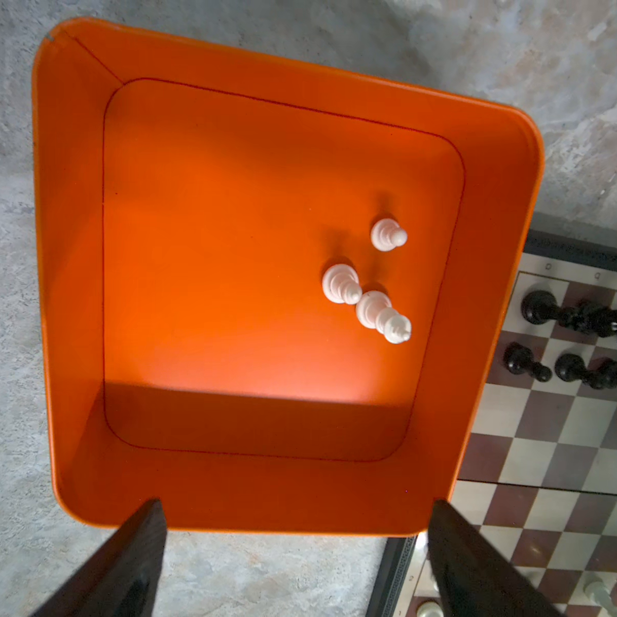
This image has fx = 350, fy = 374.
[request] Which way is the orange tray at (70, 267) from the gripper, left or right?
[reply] left
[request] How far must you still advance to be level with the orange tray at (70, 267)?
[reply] 8 centimetres
